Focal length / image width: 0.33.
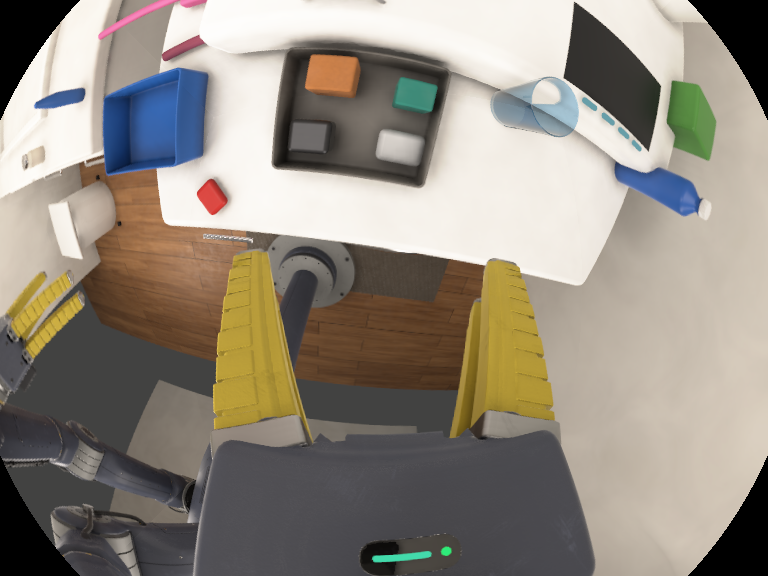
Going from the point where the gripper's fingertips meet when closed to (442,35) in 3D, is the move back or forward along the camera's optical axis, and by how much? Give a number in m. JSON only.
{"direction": "forward", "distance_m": 0.028}

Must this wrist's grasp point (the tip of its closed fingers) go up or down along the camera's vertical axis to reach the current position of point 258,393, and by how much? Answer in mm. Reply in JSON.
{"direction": "down", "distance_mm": 32}

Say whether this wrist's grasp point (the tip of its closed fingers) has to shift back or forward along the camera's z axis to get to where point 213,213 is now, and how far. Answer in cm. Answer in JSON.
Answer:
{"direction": "forward", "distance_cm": 22.6}

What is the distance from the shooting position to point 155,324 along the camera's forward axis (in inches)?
67.31

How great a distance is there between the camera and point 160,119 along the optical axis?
257 mm

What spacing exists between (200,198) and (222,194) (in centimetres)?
4.8

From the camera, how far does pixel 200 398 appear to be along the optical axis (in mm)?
2380

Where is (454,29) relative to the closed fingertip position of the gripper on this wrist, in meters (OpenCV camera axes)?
(0.082, -0.285, 0.020)

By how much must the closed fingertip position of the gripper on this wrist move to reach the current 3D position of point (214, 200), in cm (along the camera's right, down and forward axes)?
(-29.6, -15.1, 21.0)

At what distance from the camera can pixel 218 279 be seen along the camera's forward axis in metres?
1.462

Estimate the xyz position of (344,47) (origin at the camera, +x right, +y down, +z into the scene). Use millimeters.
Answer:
(-53, -325, 228)

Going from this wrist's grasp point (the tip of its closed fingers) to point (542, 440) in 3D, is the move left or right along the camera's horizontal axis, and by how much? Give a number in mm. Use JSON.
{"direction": "right", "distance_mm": 44}

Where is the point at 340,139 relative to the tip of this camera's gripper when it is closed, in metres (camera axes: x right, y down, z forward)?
(-0.063, -0.222, 0.187)

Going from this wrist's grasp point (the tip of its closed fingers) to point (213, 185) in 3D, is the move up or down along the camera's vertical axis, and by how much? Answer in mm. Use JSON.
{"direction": "up", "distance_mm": 175}

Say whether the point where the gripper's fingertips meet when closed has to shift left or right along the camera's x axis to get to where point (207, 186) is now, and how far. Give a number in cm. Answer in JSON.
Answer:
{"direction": "left", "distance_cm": 30.4}

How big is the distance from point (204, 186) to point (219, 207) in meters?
0.050

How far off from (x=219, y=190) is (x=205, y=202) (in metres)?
0.037

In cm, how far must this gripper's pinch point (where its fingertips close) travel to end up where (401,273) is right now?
134.6

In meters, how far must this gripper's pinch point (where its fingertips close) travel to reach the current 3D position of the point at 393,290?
1.412

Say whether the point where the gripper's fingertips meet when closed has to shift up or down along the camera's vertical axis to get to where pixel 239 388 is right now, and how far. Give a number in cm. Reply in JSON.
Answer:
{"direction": "down", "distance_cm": 3.1}
